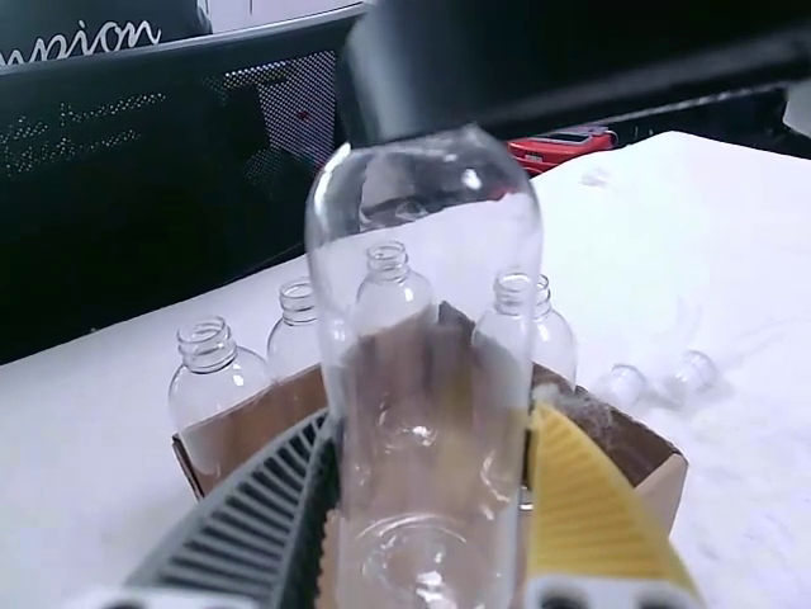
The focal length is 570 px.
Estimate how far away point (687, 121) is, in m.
1.610
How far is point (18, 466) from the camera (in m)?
0.327
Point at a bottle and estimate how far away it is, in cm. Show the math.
Position in the image: (221, 377)
Edge pixels: (169, 392), (249, 404)
Apparent span = sqrt((249 - 169)^2 + (404 - 392)^2) = 81 px
Physical span ≈ 3.1 cm
Distance from the camera = focal length * physical span / apparent span = 570 * 3.1 / 81 = 21.8 cm
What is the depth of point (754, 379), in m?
0.318
